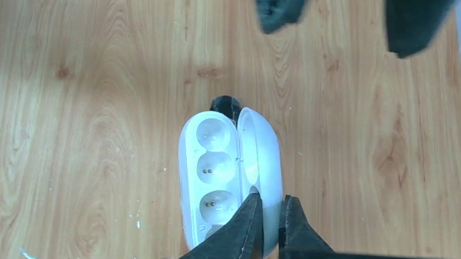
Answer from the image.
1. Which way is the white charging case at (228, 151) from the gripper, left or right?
Left
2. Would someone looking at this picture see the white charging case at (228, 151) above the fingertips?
Yes
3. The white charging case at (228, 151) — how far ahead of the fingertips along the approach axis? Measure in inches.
0.7 inches
